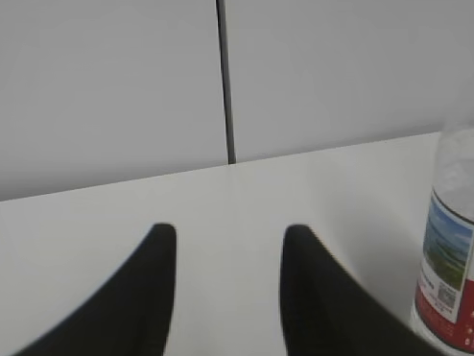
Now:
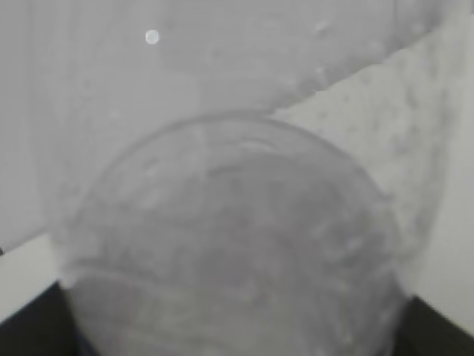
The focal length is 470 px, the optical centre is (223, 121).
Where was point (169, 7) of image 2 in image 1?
[383, 36]
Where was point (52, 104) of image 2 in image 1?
[291, 79]
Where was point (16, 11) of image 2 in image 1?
[295, 19]
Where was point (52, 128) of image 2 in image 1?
[286, 94]
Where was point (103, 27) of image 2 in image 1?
[338, 39]
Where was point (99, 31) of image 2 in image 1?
[335, 41]
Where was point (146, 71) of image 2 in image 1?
[353, 74]
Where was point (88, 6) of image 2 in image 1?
[335, 24]
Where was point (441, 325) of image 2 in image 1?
on the gripper
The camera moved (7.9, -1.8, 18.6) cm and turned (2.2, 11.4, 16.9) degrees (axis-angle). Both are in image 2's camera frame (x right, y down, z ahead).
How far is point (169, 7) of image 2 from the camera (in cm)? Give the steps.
Match in image 1: (383, 36)
Lens distortion: small
With the camera's turn undone = (383, 36) rotated by (-2.2, -11.4, -16.9) degrees = (258, 30)
Parallax in x = 258 − 169 = 89 px
Pixels from centre = 258 − 223 = 35 px
Depth = (focal length × move right − pixels from centre × move ahead) / parallax = (470 × 7.9 − 35 × 18.6) / 89 = (3713 − 651) / 89 = 3062 / 89 = 34.4 cm
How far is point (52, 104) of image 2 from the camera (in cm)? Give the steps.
Match in image 1: (291, 79)
Lens distortion: small
With the camera's turn undone = (291, 79) rotated by (-2.2, -11.4, -16.9) degrees = (186, 93)
Parallax in x = 186 − 52 = 134 px
Pixels from centre = 186 − 223 = -37 px
Depth = (focal length × move right − pixels from centre × move ahead) / parallax = (470 × 7.9 − (-37) × 18.6) / 134 = (3713 − (-688.2)) / 134 = 4401.2 / 134 = 32.8 cm
